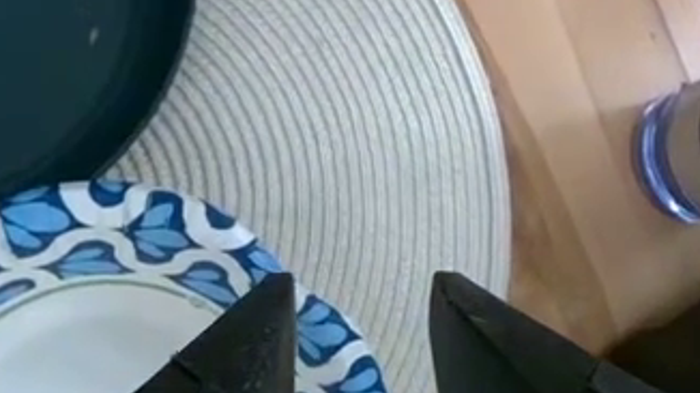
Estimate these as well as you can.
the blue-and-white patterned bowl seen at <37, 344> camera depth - 0.231m
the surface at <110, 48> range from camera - 0.242m
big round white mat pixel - <338, 89>
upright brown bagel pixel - no upright brown bagel in view
